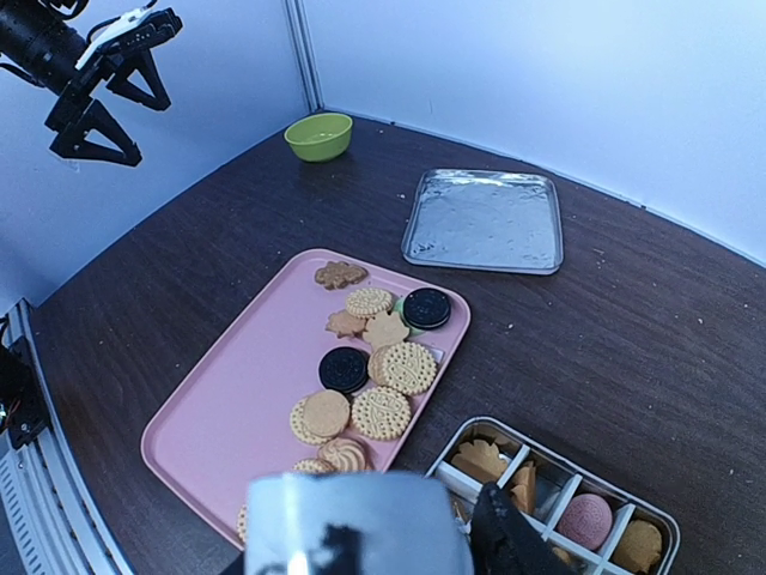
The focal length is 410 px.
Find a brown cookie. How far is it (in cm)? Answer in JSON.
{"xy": [339, 274], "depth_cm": 44.1}
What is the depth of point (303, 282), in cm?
45.4
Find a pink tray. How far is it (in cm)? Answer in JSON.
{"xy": [219, 434], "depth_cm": 33.5}
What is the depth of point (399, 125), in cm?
75.0
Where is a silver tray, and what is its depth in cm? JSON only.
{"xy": [474, 221], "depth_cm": 49.6}
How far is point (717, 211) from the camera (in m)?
0.43
